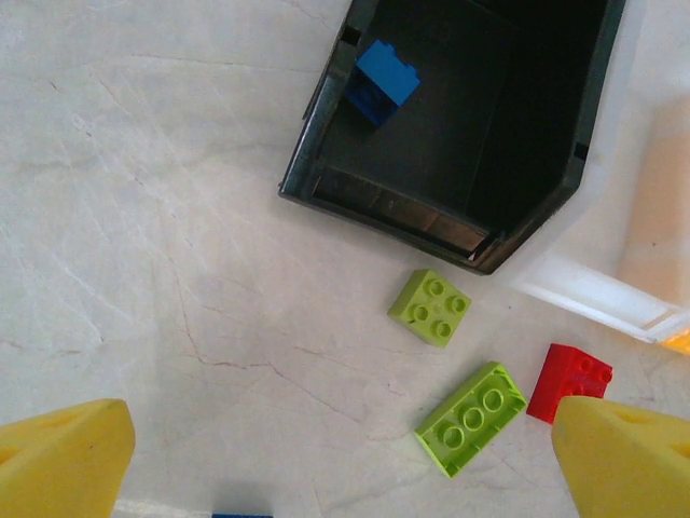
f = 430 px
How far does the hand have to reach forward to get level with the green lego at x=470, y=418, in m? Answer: Roughly 0.11 metres.
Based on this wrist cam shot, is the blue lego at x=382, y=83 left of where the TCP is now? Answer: Nope
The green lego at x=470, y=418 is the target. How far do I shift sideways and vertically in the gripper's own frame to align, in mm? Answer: Go 75 millimetres to the right and 116 millimetres down.
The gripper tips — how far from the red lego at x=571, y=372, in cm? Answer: 21 centimetres, roughly.
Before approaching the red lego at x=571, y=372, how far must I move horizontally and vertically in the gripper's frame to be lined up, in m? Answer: In the gripper's own frame, pointing the fingers straight at the red lego at x=571, y=372 calls for a shift of 0.14 metres to the right and 0.10 metres down.
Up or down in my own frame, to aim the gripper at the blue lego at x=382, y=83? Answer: In the gripper's own frame, pointing straight at the blue lego at x=382, y=83 requires the gripper to move up.
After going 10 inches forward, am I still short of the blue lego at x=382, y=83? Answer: Nope
